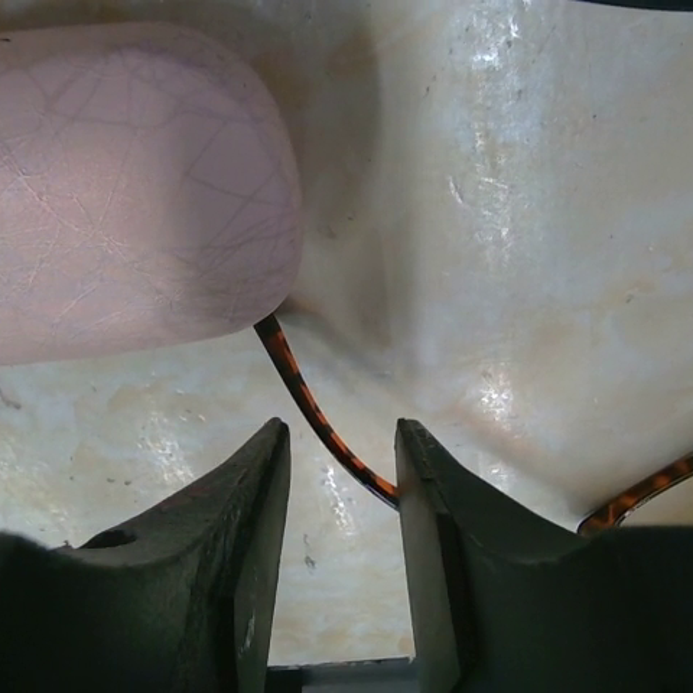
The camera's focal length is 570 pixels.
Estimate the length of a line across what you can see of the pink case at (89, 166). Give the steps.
True size ≈ 6.1 cm
Endpoints: (80, 28), (103, 354)
Size in the image = sqrt((103 - 80)^2 + (354 - 28)^2) = 327 px
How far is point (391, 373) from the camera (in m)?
0.16
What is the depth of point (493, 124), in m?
0.12
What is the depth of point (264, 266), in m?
0.11
